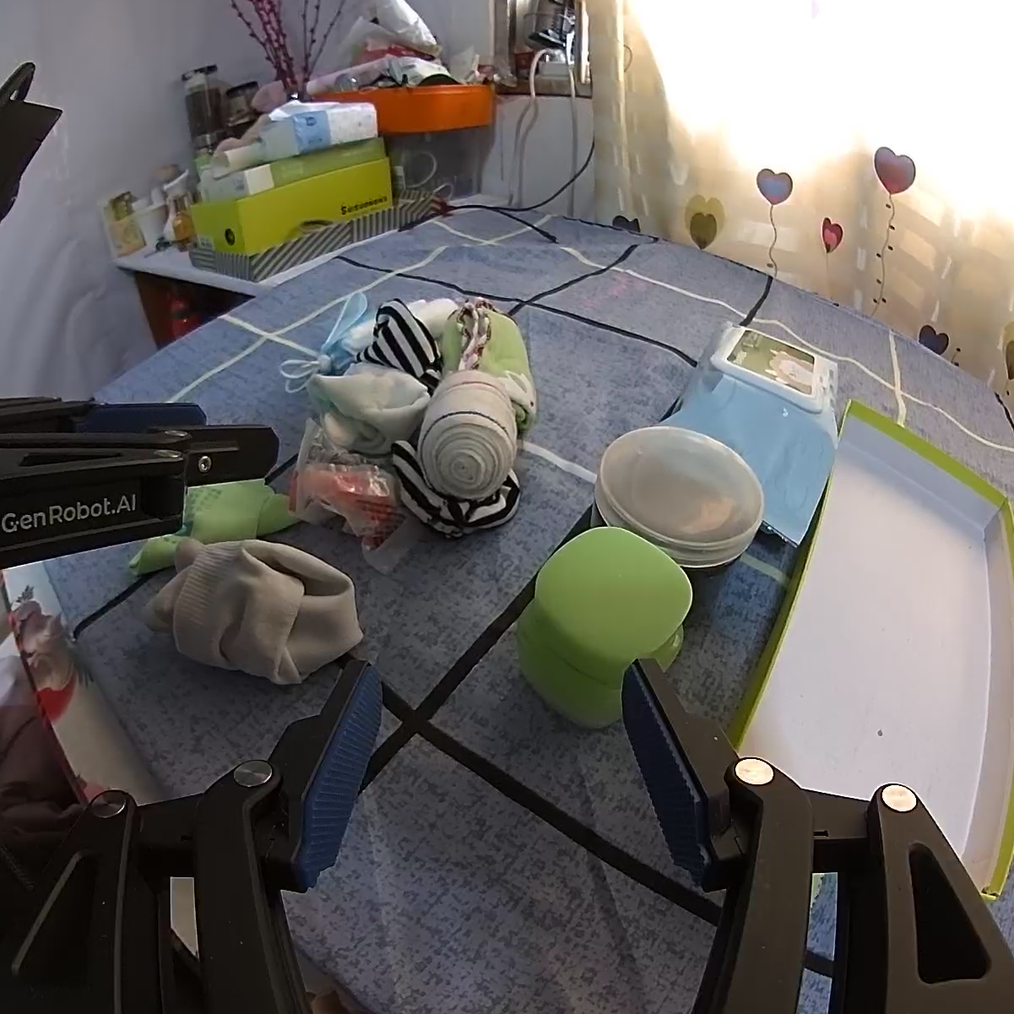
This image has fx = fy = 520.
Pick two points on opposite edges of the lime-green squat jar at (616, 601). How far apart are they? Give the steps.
True size ≈ 6.8 cm
Edge pixels: (536, 692), (662, 551)
Apparent size = √((662 − 536)² + (692 − 551)²) = 189 px
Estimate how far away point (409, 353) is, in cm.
28.4
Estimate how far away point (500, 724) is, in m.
0.191
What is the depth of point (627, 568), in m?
0.168
